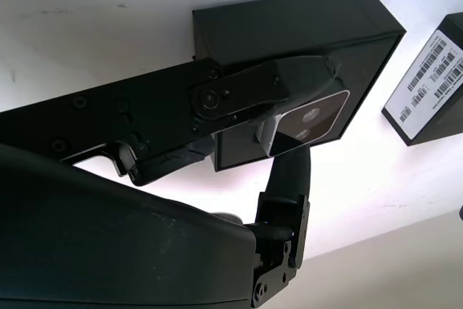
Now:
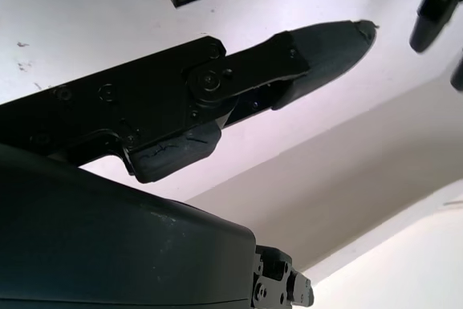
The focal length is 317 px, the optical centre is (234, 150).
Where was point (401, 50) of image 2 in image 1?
[447, 181]
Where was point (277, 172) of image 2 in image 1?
[298, 278]
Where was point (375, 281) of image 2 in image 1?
out of view
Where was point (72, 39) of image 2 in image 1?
[109, 176]
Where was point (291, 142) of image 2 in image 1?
[318, 251]
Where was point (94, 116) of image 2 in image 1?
on the gripper
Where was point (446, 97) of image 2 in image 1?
out of view
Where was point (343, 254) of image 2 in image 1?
out of view
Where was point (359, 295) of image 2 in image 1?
out of view
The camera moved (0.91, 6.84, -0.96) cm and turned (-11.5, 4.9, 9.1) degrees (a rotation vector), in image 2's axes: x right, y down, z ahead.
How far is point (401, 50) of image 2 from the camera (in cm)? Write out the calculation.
Same point in image 1: (447, 181)
Lens distortion: small
Without the rotation = (447, 181) rotated by (11.5, -4.9, -9.1) degrees = (409, 87)
Shift in y = 87 − 50 = 37 px
Pixels from centre = 87 − 150 = -63 px
Depth = (focal length × move down − pixels from centre × move ahead) ÷ shift = (317 × 6.84 − (-63) × (-0.96)) ÷ 37 = (2168.28 − 60.48) ÷ 37 = 2107.8 ÷ 37 = 57.0 cm
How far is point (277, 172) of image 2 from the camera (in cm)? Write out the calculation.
Same point in image 1: (298, 278)
Lens distortion: small
Without the rotation = (298, 278) rotated by (11.5, -4.9, -9.1) degrees = (281, 199)
Shift in y = 199 − 172 = 27 px
Pixels from centre = 199 − 150 = 49 px
Depth = (focal length × move down − pixels from centre × move ahead) ÷ shift = (317 × 6.84 − 49 × (-0.96)) ÷ 27 = (2168.28 − (-47.04)) ÷ 27 = 2215.32 ÷ 27 = 82.0 cm
